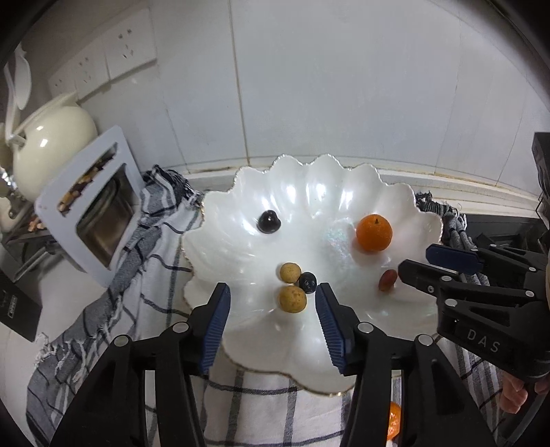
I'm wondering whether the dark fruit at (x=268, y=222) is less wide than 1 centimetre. No
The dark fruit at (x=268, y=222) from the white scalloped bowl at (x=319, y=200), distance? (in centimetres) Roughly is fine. About 8 centimetres apart.
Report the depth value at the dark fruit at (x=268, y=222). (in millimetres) The depth is 260 millimetres.
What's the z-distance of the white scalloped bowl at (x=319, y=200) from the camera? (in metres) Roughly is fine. 0.29 metres or so.
